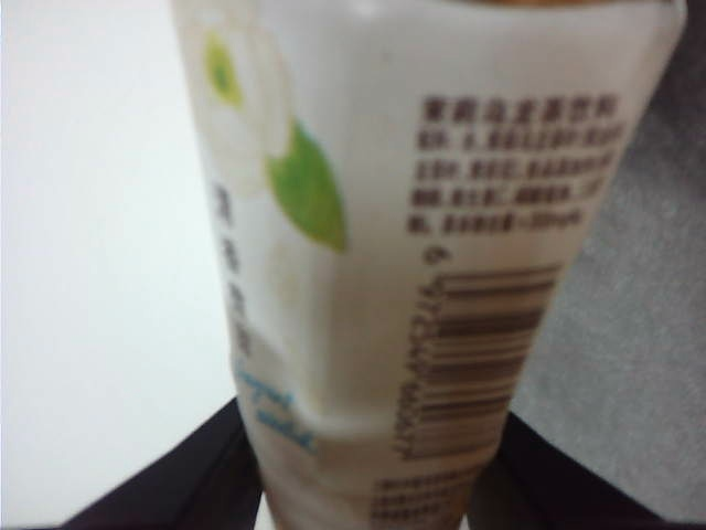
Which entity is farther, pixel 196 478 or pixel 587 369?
pixel 587 369

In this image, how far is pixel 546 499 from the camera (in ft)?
0.233

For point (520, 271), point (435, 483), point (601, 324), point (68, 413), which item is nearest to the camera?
point (520, 271)

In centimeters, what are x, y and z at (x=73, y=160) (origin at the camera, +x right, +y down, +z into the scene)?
(-26.8, -9.8, 46.8)

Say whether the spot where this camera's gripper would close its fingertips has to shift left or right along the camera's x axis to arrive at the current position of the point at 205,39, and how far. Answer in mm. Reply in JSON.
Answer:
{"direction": "left", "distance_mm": 17}

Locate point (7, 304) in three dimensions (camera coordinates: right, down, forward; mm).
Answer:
(-355, 38, 504)

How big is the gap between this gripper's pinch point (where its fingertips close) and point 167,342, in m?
0.436

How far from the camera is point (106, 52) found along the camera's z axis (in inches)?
17.49

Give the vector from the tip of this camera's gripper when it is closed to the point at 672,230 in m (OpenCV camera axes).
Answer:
(0.158, -0.048, 0.135)

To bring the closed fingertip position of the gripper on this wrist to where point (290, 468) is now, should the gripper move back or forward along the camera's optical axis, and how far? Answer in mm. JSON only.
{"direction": "back", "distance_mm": 39}

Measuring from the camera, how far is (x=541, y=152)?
0.051 meters

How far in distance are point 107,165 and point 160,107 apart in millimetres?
75

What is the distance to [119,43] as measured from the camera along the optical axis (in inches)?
17.43

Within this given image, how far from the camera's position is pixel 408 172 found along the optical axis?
5.0 centimetres

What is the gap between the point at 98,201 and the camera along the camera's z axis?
479 millimetres

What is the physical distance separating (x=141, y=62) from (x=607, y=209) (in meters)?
0.401

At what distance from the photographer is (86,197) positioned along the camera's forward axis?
1.567 feet

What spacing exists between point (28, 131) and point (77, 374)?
24.4cm

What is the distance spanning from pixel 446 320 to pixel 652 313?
0.866 ft

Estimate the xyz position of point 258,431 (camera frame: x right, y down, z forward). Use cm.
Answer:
(-1.7, 2.8, 8.5)

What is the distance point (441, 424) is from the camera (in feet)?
0.244

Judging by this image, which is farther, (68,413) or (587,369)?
(68,413)

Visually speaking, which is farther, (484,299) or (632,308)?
(632,308)

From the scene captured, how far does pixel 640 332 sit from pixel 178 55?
0.422 meters

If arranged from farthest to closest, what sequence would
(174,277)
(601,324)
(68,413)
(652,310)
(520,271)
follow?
1. (68,413)
2. (174,277)
3. (601,324)
4. (652,310)
5. (520,271)

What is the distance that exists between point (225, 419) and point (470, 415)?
0.048 meters

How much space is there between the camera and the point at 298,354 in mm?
69
